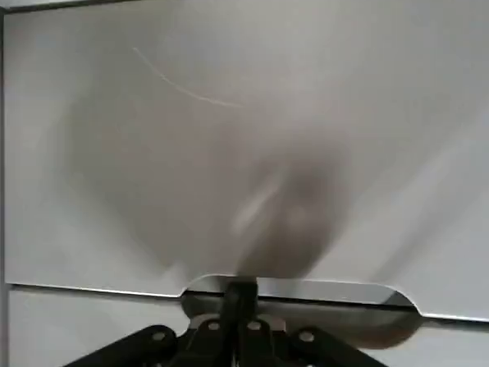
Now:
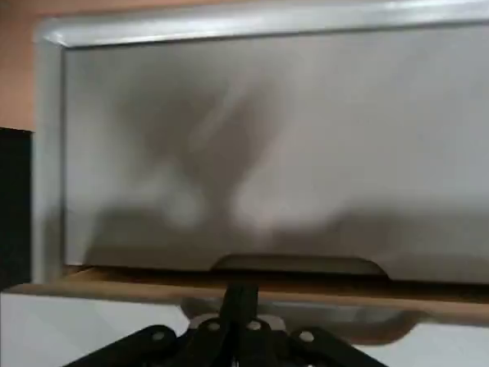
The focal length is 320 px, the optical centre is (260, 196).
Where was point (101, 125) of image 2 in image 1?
[48, 107]
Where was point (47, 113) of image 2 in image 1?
out of view
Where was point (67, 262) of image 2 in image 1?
[7, 281]
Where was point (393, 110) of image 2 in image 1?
[430, 82]
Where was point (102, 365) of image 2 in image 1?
on the gripper
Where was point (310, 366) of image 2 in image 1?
on the gripper
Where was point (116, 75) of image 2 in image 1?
[65, 44]
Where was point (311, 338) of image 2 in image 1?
on the gripper
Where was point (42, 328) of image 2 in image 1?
out of view
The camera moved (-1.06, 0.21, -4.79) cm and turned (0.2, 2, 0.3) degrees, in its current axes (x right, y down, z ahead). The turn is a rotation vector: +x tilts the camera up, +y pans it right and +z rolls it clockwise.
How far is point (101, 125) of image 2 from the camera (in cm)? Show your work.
In image 1: (48, 107)
Lens distortion: small
Corrected for the turn = (48, 107) rotated by (-0.2, -2, -0.3) degrees = (31, 107)
Shift in x = 31 - 101 = -70 px
Pixels from centre = 31 - 260 = -229 px
Depth = (focal length × move right - pixels from centre × move ahead) / shift = (320 × (-1.06) - (-229) × (-4.79)) / (-70) = (-339.2 - 1096.91) / (-70) = -1436.11 / (-70) = 20.5 cm
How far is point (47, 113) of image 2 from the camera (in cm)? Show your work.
In image 1: out of view, so can't triangulate
Depth ≈ 20.6 cm
